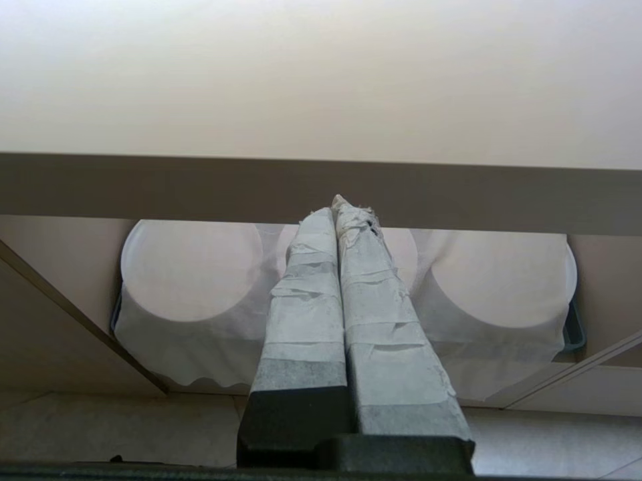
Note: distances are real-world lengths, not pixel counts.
how far is it the spot at x=244, y=370 to the spot at x=79, y=54
Tell me briefly. -> Around 0.582 m, point to point.
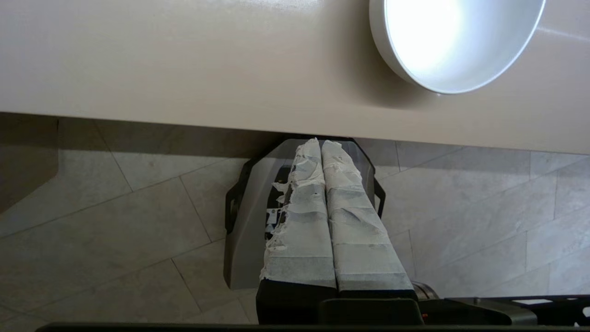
how far is it the spot at x=51, y=155 to the tiled floor near x=115, y=222
Tell me briefly. -> Around 0.330 m, point to point.
